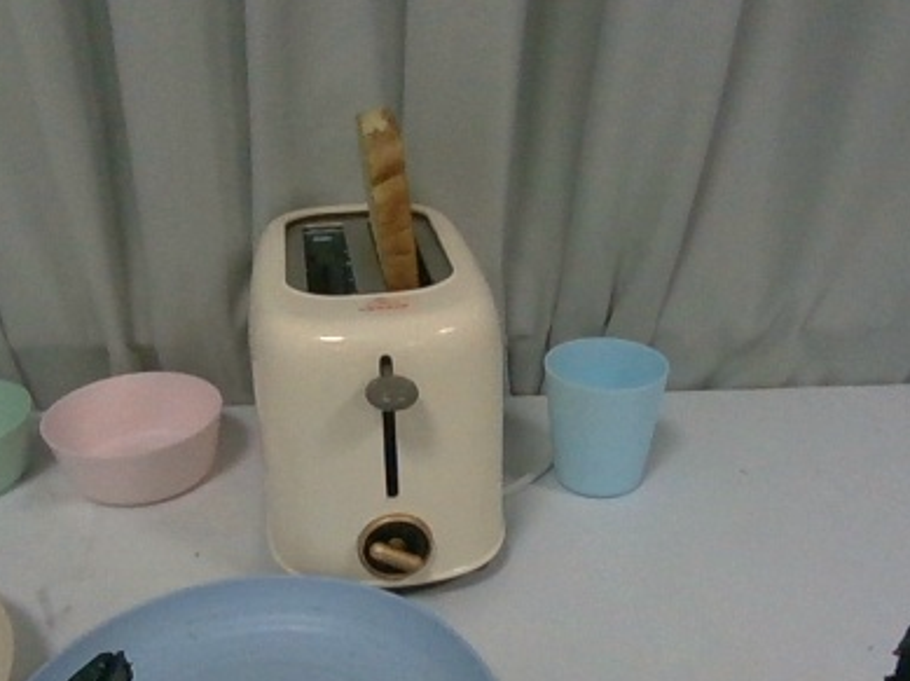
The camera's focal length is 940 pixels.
the bread slice @ (382,146) distance from the blue cup @ (616,366) ... 226mm
max dimension of the blue cup @ (616,366) ... 105mm
length of the cream toaster @ (377,380) ... 179mm
